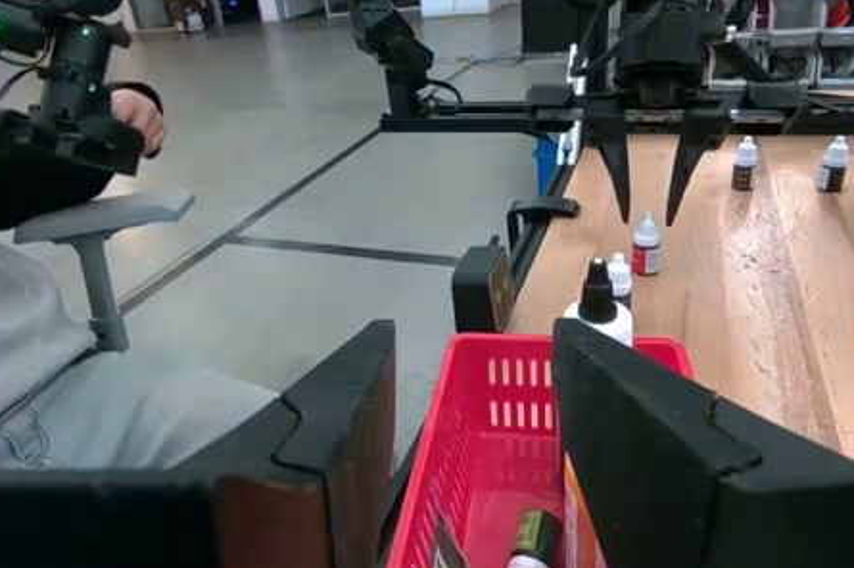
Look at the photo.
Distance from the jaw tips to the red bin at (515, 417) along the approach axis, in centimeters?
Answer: approximately 17.6 cm
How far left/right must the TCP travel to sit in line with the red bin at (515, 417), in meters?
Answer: 0.044 m right
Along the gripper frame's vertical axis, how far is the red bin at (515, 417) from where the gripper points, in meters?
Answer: 0.147 m down
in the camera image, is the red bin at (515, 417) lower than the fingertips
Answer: yes
